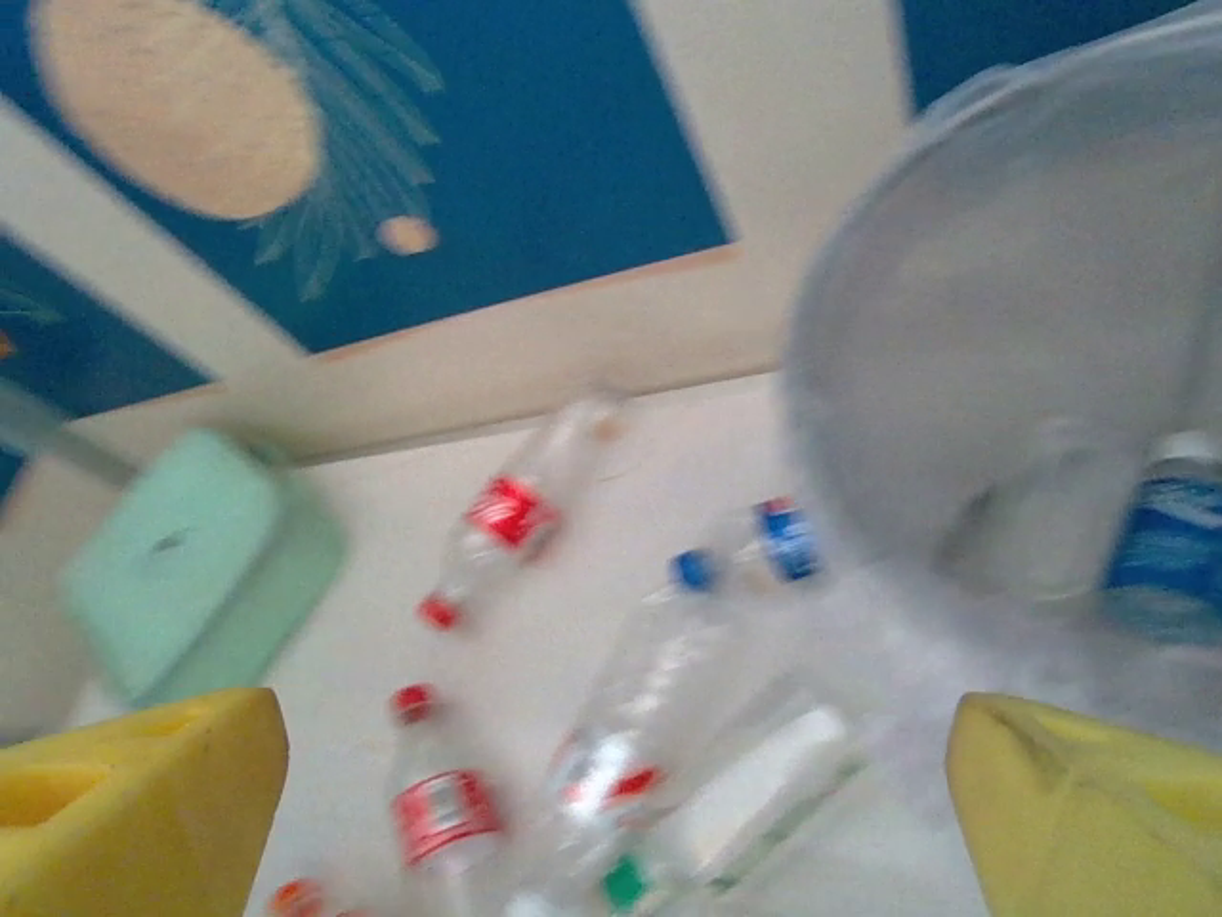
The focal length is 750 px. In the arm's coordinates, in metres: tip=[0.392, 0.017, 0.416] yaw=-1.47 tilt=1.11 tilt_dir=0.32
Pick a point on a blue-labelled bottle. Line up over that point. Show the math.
Blue-labelled bottle: pixel (1165, 545)
Going straight down, the gripper lands at: (921, 911)
Gap right in the image ≈ 0.160 m
Gap up in the image ≈ 0.157 m
Image right, in the arm's axes = (cos(yaw), sin(yaw)) = (cos(-1.47), sin(-1.47)) = (0.101, -0.995)
Image up, in the arm's axes = (-sin(yaw), cos(yaw)) = (0.995, 0.101)
Move = gap right * image right + gap up * image up = 0.160 * (0.101, -0.995) + 0.157 * (0.995, 0.101) = (0.172, -0.143) m
New position = tip + move = (0.392, 0.017) + (0.172, -0.143) = (0.564, -0.126) m
Distance to move = sqrt(0.172^2 + (-0.143)^2) = 0.224 m
Lined up already (within 0.02 m)? 0.224 >= 0.02, so no
